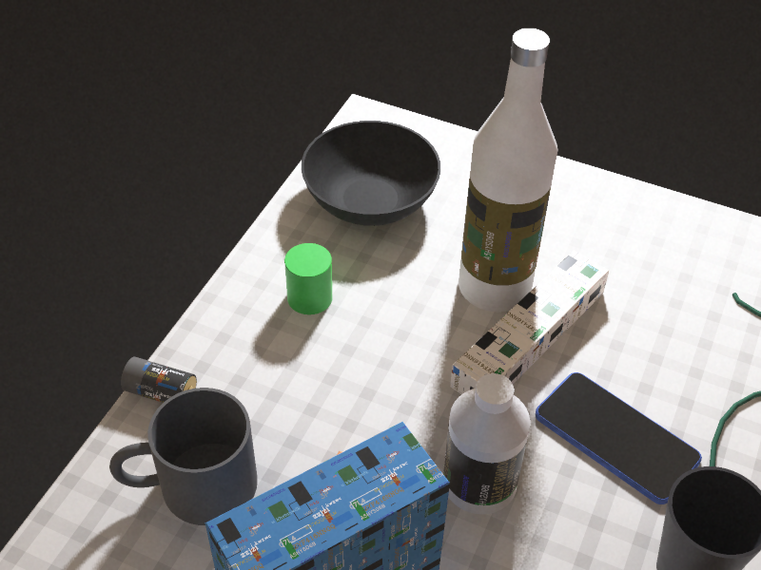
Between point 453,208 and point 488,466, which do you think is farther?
point 453,208

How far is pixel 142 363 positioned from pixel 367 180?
34.9cm

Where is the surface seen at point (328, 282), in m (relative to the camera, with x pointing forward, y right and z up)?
(1.039, -0.051, 0.002)

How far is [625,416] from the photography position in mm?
972

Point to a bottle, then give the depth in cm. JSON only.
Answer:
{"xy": [509, 185], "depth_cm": 93.6}

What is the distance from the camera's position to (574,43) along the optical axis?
295.0 centimetres

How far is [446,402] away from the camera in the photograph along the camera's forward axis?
990 millimetres

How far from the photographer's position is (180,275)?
2347 millimetres

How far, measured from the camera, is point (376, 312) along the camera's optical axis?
106.2 centimetres

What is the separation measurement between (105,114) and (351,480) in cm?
219.9

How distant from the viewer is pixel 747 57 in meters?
2.92

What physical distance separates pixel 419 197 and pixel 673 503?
452 millimetres

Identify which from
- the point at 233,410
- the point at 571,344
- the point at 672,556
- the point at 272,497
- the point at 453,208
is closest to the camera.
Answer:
the point at 272,497

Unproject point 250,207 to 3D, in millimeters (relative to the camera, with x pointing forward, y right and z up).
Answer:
(2493, -306, 183)

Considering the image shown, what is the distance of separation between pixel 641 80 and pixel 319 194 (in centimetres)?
191.8

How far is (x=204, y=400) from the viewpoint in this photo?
2.955 feet

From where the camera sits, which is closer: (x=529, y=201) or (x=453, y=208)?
(x=529, y=201)

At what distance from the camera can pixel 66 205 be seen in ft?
8.16
